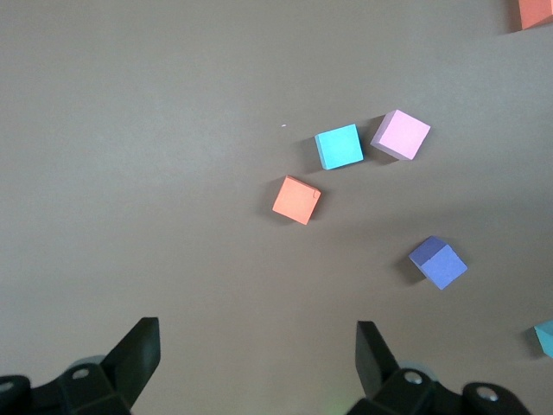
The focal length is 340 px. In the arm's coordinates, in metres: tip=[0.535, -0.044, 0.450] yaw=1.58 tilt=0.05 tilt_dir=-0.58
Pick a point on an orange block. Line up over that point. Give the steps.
Orange block: at (296, 199)
Spot straight below the gripper: (280, 213)
Offset right in the picture ≈ 0.029 m
Offset up in the picture ≈ 0.032 m
Picture right, in the arm's axes = (cos(yaw), sin(yaw)) = (cos(1.58), sin(1.58)) = (-0.009, 1.000)
Picture up, in the arm's axes = (-sin(yaw), cos(yaw)) = (-1.000, -0.009)
Move = offset right × picture right + offset up × picture up = 0.029 × (-0.009, 1.000) + 0.032 × (-1.000, -0.009) = (-0.032, 0.029) m
Target = tip + move = (0.535, -0.044) + (-0.032, 0.029) = (0.503, -0.015) m
Length of the move = √((-0.032)² + 0.029²) = 0.043 m
Lined up to begin with (within 0.02 m)? 0.043 ≥ 0.02, so no
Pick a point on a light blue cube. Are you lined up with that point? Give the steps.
Light blue cube: at (339, 146)
Spot straight below the gripper: (280, 213)
Offset right in the picture ≈ 0.098 m
Offset up in the picture ≈ 0.116 m
Picture right, in the arm's axes = (cos(yaw), sin(yaw)) = (cos(1.58), sin(1.58)) = (-0.009, 1.000)
Picture up, in the arm's axes = (-sin(yaw), cos(yaw)) = (-1.000, -0.009)
Move = offset right × picture right + offset up × picture up = 0.098 × (-0.009, 1.000) + 0.116 × (-1.000, -0.009) = (-0.117, 0.097) m
Target = tip + move = (0.535, -0.044) + (-0.117, 0.097) = (0.418, 0.053) m
Length of the move = √((-0.117)² + 0.097²) = 0.152 m
Lined up (within 0.02 m)? 0.152 ≥ 0.02, so no
